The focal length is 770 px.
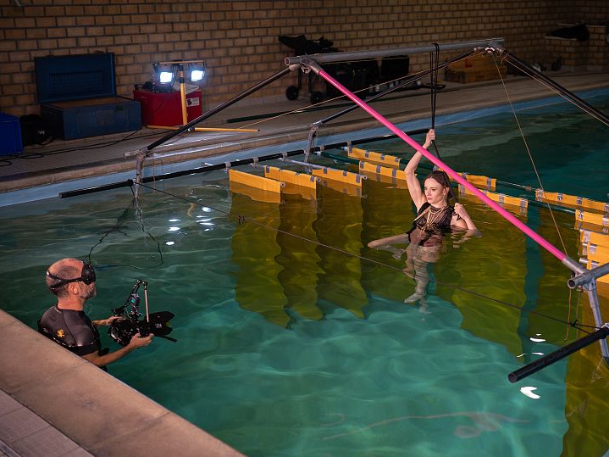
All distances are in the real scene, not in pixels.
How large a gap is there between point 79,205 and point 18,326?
4712 millimetres

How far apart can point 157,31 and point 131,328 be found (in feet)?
31.8

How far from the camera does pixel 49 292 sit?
22.5 ft

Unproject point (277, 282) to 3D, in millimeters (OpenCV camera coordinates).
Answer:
(-249, 498, 7064)

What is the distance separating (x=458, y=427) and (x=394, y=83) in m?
12.7

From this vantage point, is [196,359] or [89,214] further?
[89,214]

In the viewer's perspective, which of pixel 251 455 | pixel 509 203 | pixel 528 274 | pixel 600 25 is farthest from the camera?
pixel 600 25

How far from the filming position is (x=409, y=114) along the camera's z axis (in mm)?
13909

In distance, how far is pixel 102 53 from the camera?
512 inches

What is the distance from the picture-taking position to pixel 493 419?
4.83 m

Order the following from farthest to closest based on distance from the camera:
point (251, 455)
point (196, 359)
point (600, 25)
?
point (600, 25)
point (196, 359)
point (251, 455)

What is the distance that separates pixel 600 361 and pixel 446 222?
231 centimetres

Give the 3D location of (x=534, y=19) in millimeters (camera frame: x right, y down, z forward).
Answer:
(6393, -5827, 21345)

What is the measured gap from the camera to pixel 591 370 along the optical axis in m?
5.40

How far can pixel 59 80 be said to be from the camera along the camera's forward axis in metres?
12.6

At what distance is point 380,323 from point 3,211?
5.38 m

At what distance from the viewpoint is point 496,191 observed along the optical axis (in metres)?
9.73

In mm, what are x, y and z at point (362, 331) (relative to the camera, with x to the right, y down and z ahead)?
(456, 817, 6071)

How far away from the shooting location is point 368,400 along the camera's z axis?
16.7 ft

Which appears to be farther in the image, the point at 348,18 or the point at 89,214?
the point at 348,18

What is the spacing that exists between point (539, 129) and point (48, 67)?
8638mm

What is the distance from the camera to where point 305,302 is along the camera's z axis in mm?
6633

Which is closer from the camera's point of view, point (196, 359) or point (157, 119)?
point (196, 359)
